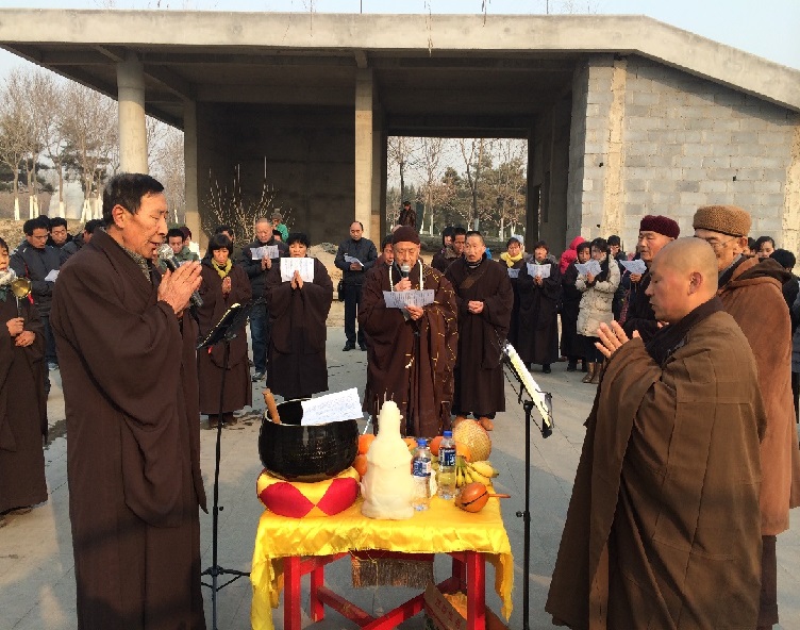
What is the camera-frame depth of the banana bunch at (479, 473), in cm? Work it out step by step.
Edges: (456, 473), (498, 473)
Actual span parallel to the image plane: about 20.1 cm
Apparent span = 498 - 456 = 42 px
Focal length: about 630 px
Distance from the camera = focal length * actual span / apparent span = 630 * 20.1 / 42 = 301.5 cm
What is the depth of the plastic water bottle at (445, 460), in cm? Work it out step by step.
Edges: (447, 430), (446, 499)
Actual span parallel to the image plane: about 32.0 cm
Apparent span = sqrt((447 - 446)^2 + (499 - 430)^2) = 69 px
Distance from the camera = focal length * actual span / apparent span = 630 * 32.0 / 69 = 292.2 cm
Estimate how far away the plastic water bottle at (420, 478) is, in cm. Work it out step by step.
Edges: (421, 438), (421, 510)
Actual span parallel to the image plane: about 32.3 cm
Apparent span = 510 - 438 = 72 px
Distance from the camera = focal length * actual span / apparent span = 630 * 32.3 / 72 = 282.6 cm
